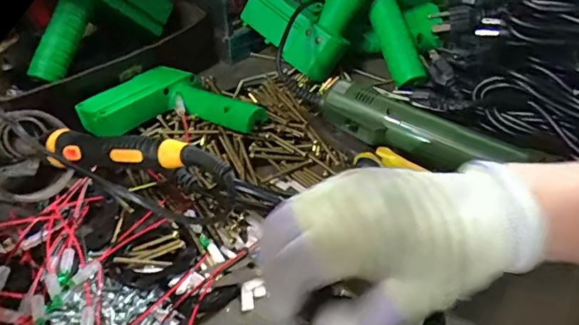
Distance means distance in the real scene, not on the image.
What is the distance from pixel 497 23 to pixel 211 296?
0.354m

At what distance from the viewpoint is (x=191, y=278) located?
0.314 metres

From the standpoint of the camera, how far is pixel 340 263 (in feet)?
0.681

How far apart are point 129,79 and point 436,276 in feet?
1.208

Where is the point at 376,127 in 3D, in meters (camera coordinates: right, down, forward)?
(0.075, -0.030, 0.398)

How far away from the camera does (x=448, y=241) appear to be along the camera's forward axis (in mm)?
210

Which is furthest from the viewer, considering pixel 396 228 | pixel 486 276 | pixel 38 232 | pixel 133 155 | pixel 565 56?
pixel 565 56

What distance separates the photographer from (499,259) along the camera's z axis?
0.745ft

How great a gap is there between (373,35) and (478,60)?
11.5 centimetres

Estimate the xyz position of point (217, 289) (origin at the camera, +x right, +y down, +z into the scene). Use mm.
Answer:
(-47, 84, 309)

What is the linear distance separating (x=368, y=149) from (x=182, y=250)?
0.180 m

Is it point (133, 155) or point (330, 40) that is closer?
point (133, 155)

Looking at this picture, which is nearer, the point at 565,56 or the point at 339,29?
the point at 565,56

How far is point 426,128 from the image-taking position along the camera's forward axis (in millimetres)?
389

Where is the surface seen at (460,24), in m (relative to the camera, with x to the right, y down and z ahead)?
(0.168, -0.136, 0.458)

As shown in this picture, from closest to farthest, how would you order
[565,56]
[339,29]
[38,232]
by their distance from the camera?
1. [38,232]
2. [565,56]
3. [339,29]

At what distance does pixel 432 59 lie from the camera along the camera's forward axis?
1.580ft

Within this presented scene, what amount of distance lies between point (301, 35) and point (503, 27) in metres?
0.194

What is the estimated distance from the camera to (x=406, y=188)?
22.1cm

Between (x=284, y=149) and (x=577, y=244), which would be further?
(x=284, y=149)

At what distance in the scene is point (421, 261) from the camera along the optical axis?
0.695ft

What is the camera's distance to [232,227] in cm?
35.3

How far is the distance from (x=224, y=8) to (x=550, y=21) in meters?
0.319
